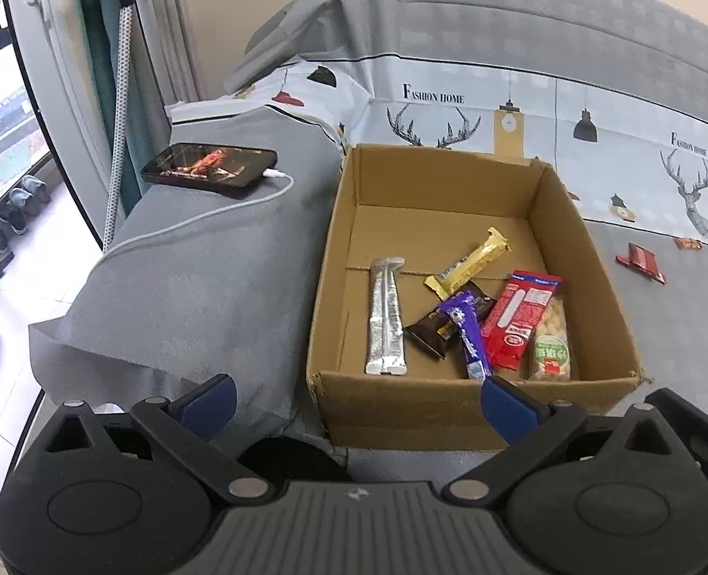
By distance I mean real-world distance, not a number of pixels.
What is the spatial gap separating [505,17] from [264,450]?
801mm

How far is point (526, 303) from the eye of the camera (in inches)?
15.19

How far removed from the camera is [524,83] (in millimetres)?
597

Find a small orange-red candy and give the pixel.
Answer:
(687, 243)

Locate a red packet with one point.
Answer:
[520,318]

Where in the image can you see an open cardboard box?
(608, 274)

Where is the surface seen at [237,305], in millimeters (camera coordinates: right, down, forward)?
(-98, 15, 305)

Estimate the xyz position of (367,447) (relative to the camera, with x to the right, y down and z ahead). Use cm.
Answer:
(1.3, 15.6, 34.5)

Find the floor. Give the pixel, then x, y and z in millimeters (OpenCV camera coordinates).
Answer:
(47,241), at (-1645, -249, 1505)

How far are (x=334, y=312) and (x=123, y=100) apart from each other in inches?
24.18

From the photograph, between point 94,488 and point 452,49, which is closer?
point 94,488

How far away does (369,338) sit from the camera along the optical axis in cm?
39.2

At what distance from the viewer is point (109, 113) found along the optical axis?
0.688 m

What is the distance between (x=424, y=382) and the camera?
10.09 inches

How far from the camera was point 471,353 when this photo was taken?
345 millimetres

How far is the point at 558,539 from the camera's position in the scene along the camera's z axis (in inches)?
1.65

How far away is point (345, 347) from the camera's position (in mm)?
393

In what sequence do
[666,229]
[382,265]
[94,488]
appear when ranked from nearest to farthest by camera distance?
1. [94,488]
2. [382,265]
3. [666,229]

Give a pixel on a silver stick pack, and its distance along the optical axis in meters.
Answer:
(385, 318), 0.405 meters

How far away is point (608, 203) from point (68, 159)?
1.308 metres

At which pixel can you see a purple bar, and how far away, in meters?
(469, 334), 0.353 meters

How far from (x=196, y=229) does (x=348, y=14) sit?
54.3 cm

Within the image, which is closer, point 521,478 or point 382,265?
point 521,478
